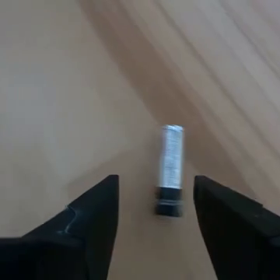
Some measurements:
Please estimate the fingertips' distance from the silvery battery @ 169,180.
1.2 inches
